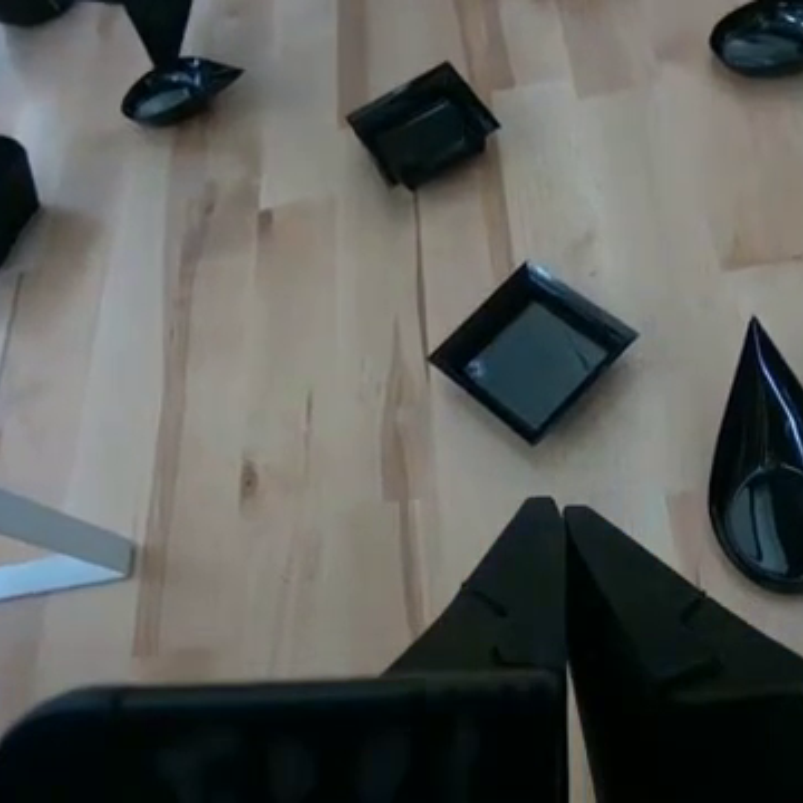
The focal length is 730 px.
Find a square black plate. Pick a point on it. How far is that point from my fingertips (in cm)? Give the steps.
Where the fingertips would meet: pixel (570, 534), depth ≈ 11.0 cm
Square black plate: pixel (538, 342), depth ≈ 30.2 cm
Ahead = object depth − fingertip depth = 30.2 − 11.0 = 19.2 cm
Right of the fingertips ≈ 0.5 cm
Down from the fingertips ≈ -4.6 cm
Straight-line distance = √(ahead² + right² + down²) = √(19.2² + 0.5² + (-4.6)²) = 19.7 cm
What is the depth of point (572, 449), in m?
0.29
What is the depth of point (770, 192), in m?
0.32
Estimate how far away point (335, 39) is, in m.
0.43
